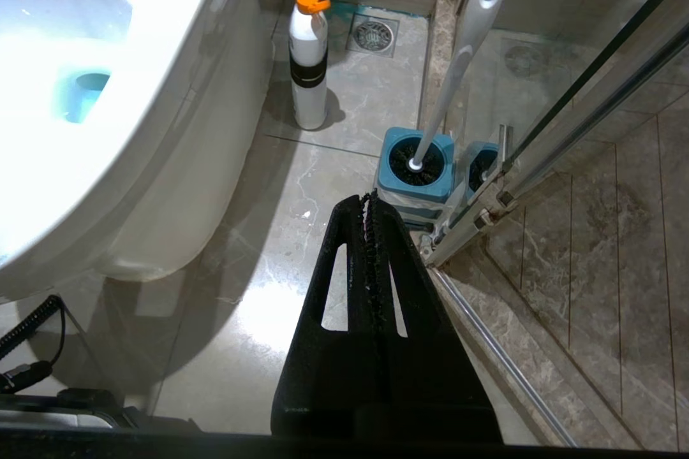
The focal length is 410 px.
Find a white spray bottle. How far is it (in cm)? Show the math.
Location: (309, 64)
Opposite edges: (289, 63), (326, 65)
Size in the image = √((326 − 289)² + (65 − 63)²) = 37 px
True size ≈ 5.7 cm
Distance from the camera = focal length × true size / size in the image = 410 × 5.7 / 37 = 63.2 cm
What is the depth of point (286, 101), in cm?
80.3
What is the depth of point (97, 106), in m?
0.326
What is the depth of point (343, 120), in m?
0.797
